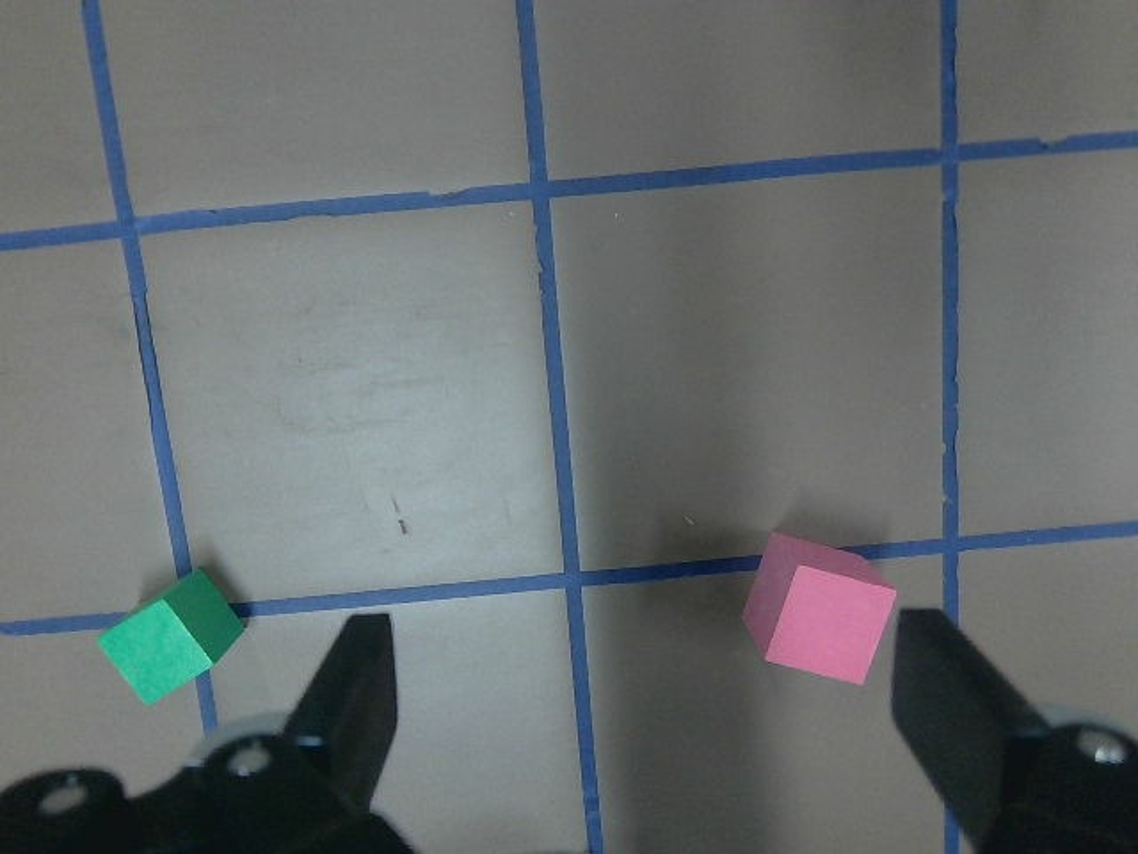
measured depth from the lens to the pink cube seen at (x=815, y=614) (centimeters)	46.6
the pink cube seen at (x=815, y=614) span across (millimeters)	78
